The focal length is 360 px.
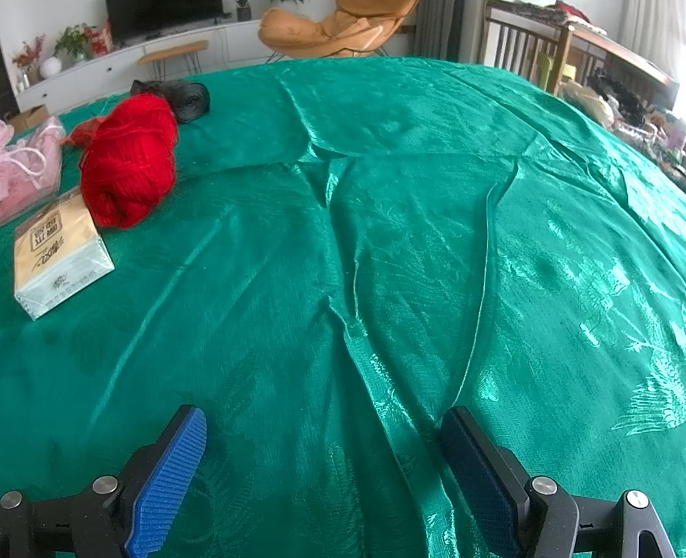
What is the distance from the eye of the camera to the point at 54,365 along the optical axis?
0.118 metres

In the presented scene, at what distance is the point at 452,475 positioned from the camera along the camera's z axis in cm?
9.9

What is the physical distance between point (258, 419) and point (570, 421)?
117mm

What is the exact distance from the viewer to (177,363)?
0.407ft

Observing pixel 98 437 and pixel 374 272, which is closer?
pixel 98 437

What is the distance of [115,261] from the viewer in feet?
0.532

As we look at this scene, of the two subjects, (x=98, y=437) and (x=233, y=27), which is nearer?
(x=98, y=437)

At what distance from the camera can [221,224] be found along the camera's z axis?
0.182 metres

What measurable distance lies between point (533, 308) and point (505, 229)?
0.185 ft

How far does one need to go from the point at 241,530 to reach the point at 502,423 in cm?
9.4

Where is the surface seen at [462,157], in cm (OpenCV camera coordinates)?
(8.8, -9.1, 24.7)

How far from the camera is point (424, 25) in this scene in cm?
199.9

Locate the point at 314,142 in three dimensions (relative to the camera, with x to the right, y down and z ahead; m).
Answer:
(-0.020, -0.101, 0.251)

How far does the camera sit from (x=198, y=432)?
0.097 m

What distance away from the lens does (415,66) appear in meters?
0.453

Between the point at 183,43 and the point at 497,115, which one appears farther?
the point at 183,43

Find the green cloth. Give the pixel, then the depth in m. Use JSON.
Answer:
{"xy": [383, 221], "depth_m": 0.185}

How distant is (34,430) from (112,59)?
2.881 metres
